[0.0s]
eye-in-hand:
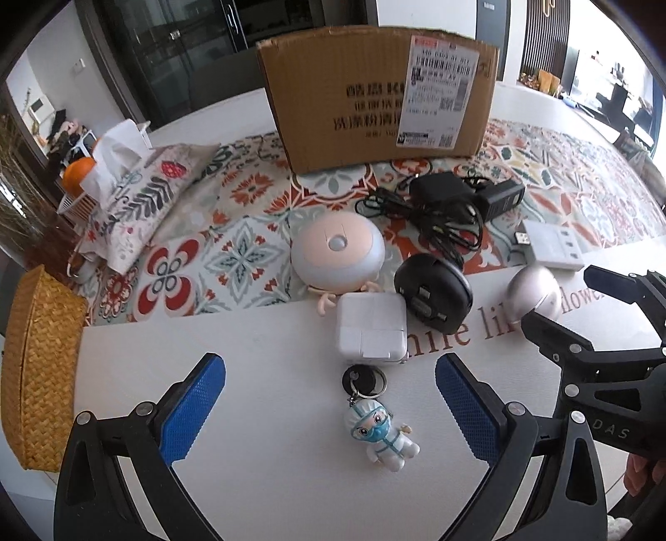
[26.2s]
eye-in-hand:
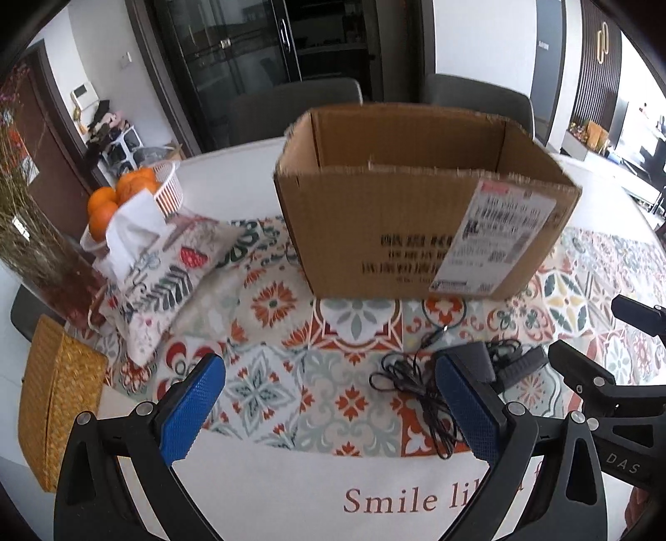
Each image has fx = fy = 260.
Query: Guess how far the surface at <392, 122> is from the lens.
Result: Approx. 23.3 cm
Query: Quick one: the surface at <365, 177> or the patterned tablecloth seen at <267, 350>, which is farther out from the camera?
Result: The patterned tablecloth seen at <267, 350>
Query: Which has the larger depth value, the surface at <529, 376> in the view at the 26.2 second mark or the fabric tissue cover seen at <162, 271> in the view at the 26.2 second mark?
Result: The fabric tissue cover seen at <162, 271> in the view at the 26.2 second mark
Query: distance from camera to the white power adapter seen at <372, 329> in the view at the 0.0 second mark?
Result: Approx. 15.3 cm
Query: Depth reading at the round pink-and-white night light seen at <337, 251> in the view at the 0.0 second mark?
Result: Approx. 17.8 cm
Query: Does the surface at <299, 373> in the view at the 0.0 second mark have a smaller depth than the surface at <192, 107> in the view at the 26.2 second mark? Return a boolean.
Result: True
